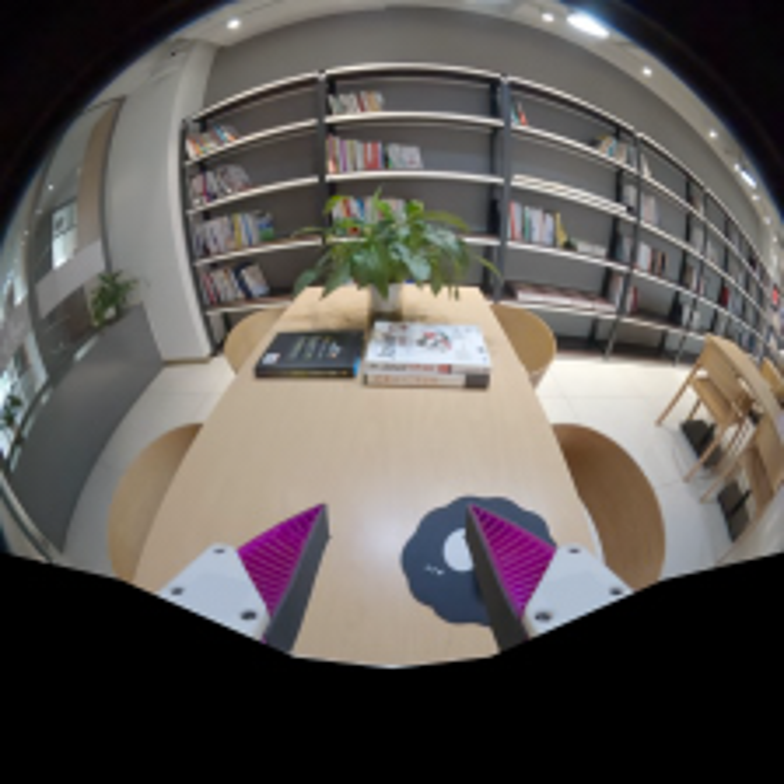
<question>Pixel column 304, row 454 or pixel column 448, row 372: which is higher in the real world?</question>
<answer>pixel column 448, row 372</answer>
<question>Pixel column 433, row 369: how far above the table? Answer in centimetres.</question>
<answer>4.0</answer>
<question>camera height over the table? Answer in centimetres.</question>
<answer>39.4</answer>
